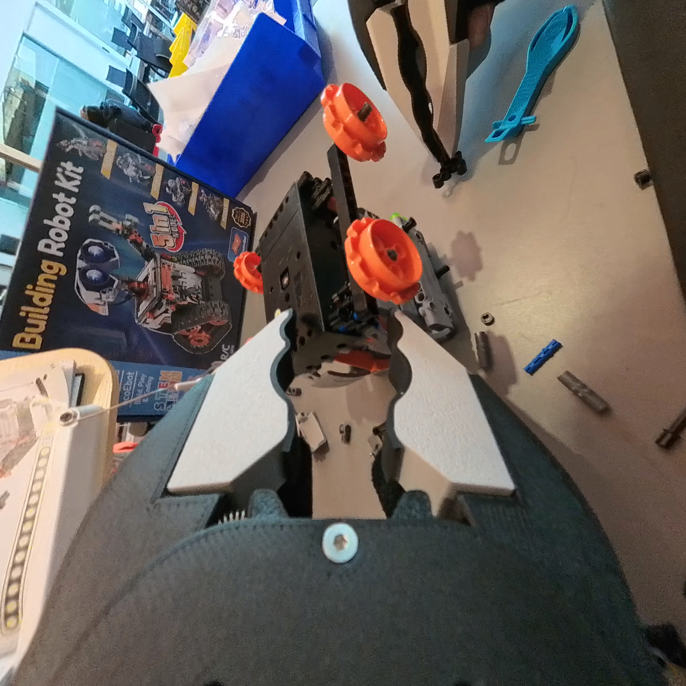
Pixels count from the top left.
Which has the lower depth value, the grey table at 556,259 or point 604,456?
Point 604,456 is closest.

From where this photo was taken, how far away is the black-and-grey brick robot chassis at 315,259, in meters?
0.145 meters, roughly.

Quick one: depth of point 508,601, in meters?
Maybe 0.043 meters.

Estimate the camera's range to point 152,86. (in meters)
Its depth is about 0.348 meters.

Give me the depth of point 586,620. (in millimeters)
Its depth is about 44 millimeters.

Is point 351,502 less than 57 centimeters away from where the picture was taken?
yes

